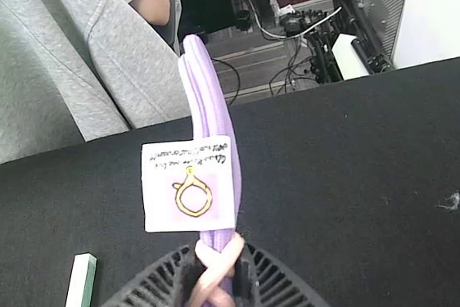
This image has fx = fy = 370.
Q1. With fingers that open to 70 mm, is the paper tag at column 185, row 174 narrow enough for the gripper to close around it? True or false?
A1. true

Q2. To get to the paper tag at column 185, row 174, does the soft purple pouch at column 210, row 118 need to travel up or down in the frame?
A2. down

